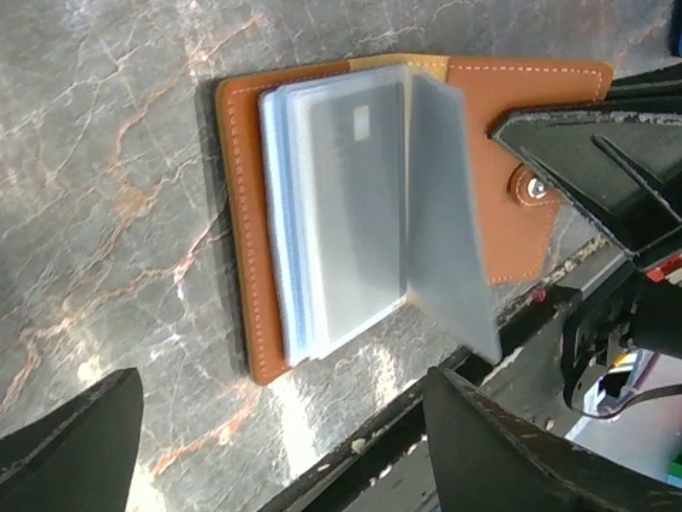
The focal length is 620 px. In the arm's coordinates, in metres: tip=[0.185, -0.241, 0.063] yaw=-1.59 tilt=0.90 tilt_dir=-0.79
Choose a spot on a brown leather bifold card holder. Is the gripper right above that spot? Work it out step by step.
Brown leather bifold card holder: at (503, 85)
Going straight down, the gripper lands at: (161, 326)
Error right in the image ≈ 0.124 m
Error up in the image ≈ 0.074 m
Image right, in the arm's axes = (cos(yaw), sin(yaw)) = (cos(-1.59), sin(-1.59)) = (-0.019, -1.000)
Image up, in the arm's axes = (-sin(yaw), cos(yaw)) = (1.000, -0.019)
Move = error right · image right + error up · image up = 0.124 · (-0.019, -1.000) + 0.074 · (1.000, -0.019) = (0.072, -0.125) m
New position = tip + move = (0.185, -0.241) + (0.072, -0.125) = (0.257, -0.366) m
Distance to move = √(0.072² + (-0.125)²) = 0.144 m
Lined up (within 0.02 m)? 0.144 ≥ 0.02, so no
